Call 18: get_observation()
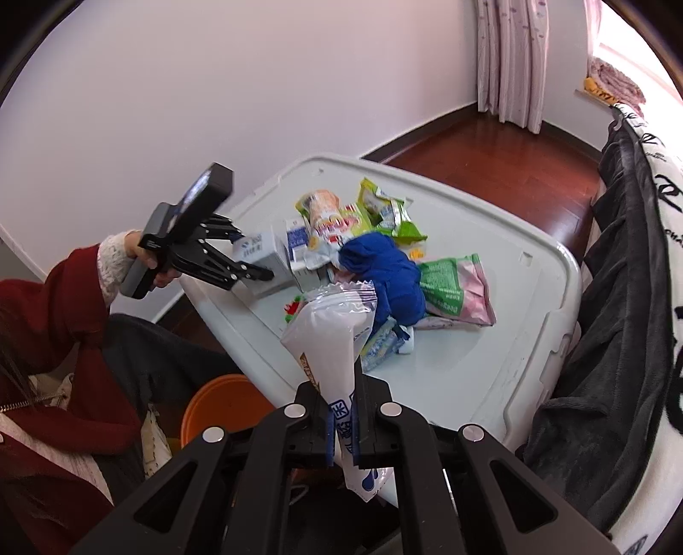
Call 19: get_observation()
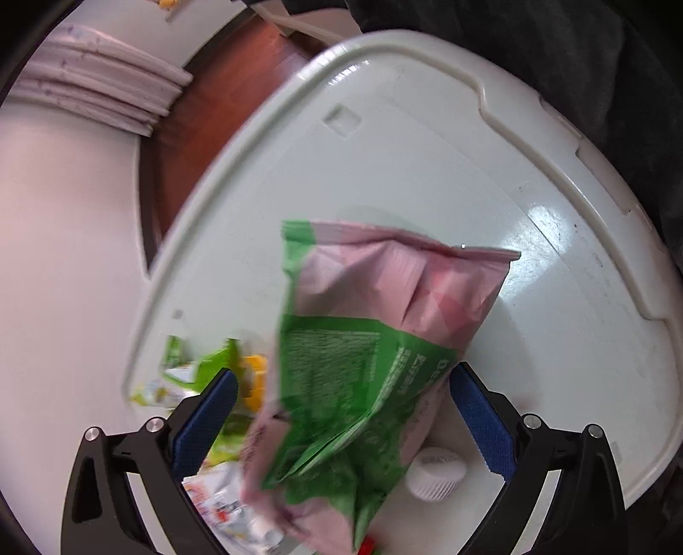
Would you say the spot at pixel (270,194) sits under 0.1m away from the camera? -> no
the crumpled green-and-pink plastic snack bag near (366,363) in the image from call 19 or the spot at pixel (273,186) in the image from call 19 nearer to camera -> The crumpled green-and-pink plastic snack bag near (366,363) in the image from call 19 is nearer.
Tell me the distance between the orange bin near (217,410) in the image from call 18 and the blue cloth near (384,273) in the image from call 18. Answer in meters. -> Roughly 0.455m.
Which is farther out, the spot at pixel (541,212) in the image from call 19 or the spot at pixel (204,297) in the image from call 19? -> The farther one is the spot at pixel (204,297) in the image from call 19.
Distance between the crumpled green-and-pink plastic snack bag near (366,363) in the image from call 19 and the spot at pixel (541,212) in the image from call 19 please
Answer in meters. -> It comes to 0.116m.
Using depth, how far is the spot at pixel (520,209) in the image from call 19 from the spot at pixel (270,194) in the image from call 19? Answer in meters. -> Around 0.158m.
